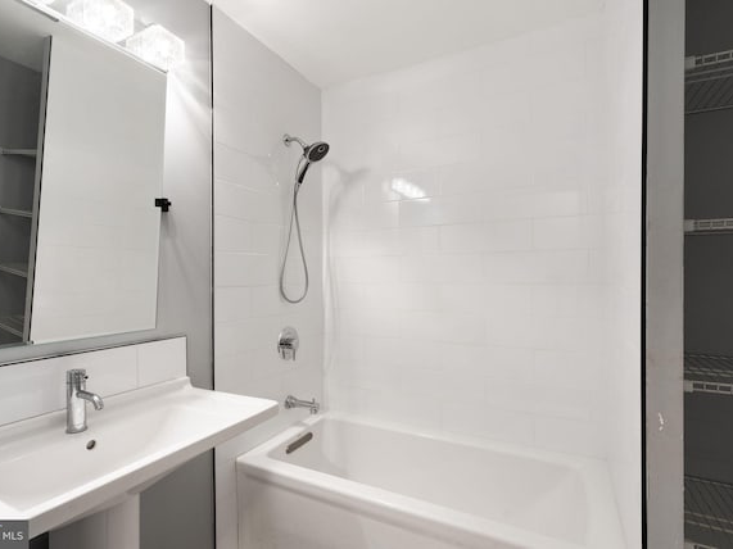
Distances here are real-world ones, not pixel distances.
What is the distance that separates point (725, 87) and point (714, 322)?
2.11 ft

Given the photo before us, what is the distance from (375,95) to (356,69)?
0.18m

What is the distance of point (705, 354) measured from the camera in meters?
1.14

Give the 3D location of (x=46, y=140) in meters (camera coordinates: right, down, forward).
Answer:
(-0.96, -0.40, 1.11)

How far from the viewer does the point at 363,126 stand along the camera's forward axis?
2.34 m

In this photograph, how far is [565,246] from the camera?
1.87m

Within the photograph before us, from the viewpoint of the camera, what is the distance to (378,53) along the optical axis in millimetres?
2086

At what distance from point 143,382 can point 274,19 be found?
67.1 inches

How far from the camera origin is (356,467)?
86.8 inches

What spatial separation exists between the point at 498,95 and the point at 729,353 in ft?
4.87

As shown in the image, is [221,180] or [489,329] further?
[489,329]

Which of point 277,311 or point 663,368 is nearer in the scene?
point 663,368

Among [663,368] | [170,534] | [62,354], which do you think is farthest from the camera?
[170,534]

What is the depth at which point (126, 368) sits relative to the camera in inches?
50.8

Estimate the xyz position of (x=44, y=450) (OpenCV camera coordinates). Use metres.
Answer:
(-0.85, 0.46, 0.97)

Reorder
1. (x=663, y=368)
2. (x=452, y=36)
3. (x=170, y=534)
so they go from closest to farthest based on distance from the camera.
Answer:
(x=663, y=368) < (x=170, y=534) < (x=452, y=36)

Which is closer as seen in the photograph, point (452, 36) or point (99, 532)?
point (99, 532)

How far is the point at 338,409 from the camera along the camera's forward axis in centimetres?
240

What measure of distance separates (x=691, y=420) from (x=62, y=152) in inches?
80.3

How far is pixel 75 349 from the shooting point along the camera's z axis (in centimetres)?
118

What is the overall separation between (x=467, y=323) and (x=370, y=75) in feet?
5.19

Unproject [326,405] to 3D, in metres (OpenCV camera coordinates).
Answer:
(-0.26, 0.84, 2.43)

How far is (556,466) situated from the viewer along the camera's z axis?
5.87 feet
